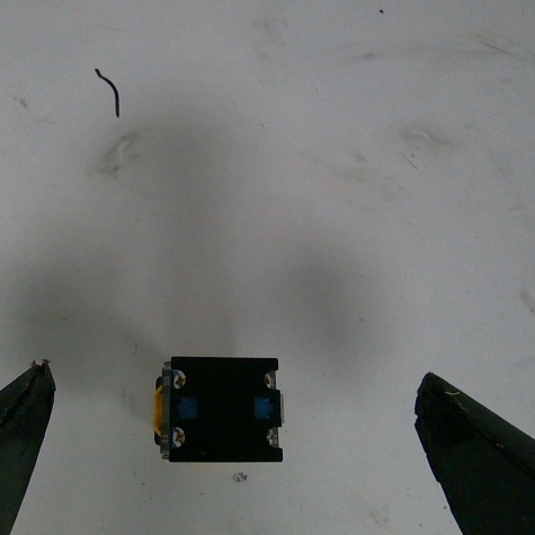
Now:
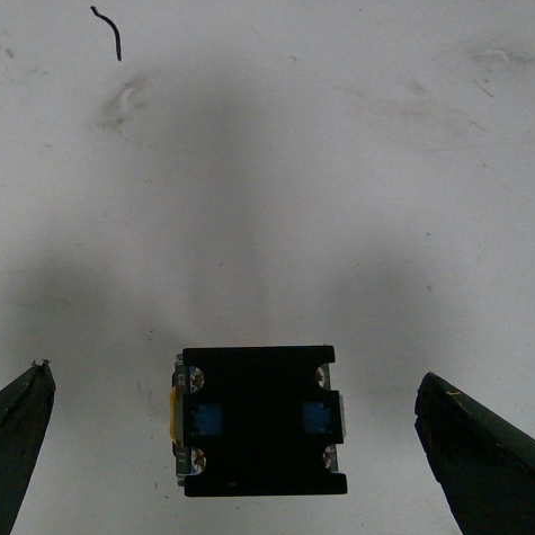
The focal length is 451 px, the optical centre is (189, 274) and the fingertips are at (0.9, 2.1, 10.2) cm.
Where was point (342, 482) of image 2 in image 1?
[280, 454]
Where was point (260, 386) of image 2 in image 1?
[225, 385]
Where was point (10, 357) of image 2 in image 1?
[14, 363]
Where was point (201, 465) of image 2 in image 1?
[180, 441]
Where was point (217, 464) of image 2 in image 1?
[193, 439]
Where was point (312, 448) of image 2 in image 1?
[260, 430]
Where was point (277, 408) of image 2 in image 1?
[236, 401]
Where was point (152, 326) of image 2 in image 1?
[137, 341]
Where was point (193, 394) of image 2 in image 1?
[177, 390]
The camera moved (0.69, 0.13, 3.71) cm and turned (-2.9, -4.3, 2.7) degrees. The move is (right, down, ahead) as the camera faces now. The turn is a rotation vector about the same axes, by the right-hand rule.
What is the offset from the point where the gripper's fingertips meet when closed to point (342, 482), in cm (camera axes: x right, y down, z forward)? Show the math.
Match in image 1: (280, 454)
Lens distortion: small
With the camera's turn undone = (280, 454) rotated by (2.9, 4.3, -2.7) degrees = (322, 426)
Shift in y = 426 − 482 = -56 px
Pixels from centre = 426 − 274 = 152 px
Depth = (focal length × move down − pixels from centre × move ahead) ÷ shift = (451 × 0.13 − 152 × 3.71) ÷ (-56) = (58.63 − 563.92) ÷ (-56) = -505.29 ÷ (-56) = 9.0 cm
Right of the camera = (x − centre x) × depth ÷ focal length = (342 − 189) × 9.0 ÷ 451 = 3.1 cm
Down from the camera = (y − centre y) × depth ÷ focal length = (482 − 274) × 9.0 ÷ 451 = 4.2 cm
From the fingertips = (right, down, depth) − fingertips = (3.1, 4.2, 9.0) − (0.9, 2.1, 10.2) = (2.2, 2.1, -1.2) cm
If I closed now, would that point be between the fingertips? maybe
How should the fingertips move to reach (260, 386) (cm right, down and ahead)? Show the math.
Match in image 1: (225, 385)
Lens distortion: small
With the camera's turn undone = (225, 385) rotated by (2.9, 4.3, -2.7) degrees = (263, 359)
Shift in y = 359 − 386 = -27 px
Pixels from centre = 359 − 274 = 85 px
Depth = (focal length × move down − pixels from centre × move ahead) ÷ shift = (451 × 0.13 − 85 × 3.71) ÷ (-27) = (58.63 − 315.35) ÷ (-27) = -256.72 ÷ (-27) = 9.5 cm
Right of the camera = (x − centre x) × depth ÷ focal length = (260 − 189) × 9.5 ÷ 451 = 1.5 cm
Down from the camera = (y − centre y) × depth ÷ focal length = (386 − 274) × 9.5 ÷ 451 = 2.4 cm
From the fingertips = (right, down, depth) − fingertips = (1.5, 2.4, 9.5) − (0.9, 2.1, 10.2) = (0.6, 0.3, -0.7) cm
If I closed now, would that point be between the fingertips? yes
